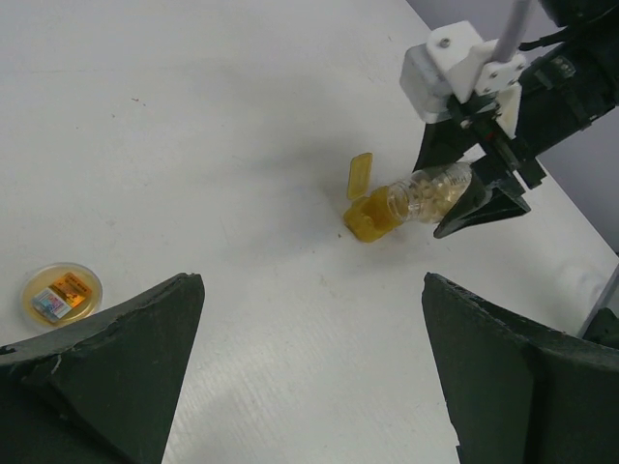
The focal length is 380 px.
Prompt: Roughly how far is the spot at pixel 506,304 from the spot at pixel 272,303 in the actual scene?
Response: roughly 27.6 cm

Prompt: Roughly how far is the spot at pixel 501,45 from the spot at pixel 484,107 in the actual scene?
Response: roughly 3.8 cm

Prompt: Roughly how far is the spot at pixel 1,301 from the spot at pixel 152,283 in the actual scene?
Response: roughly 7.8 cm

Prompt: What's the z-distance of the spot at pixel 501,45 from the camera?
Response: roughly 17.1 cm

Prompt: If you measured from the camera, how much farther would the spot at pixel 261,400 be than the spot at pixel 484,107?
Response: roughly 3.9 cm

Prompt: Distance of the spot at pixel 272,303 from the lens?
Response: roughly 28.1 cm

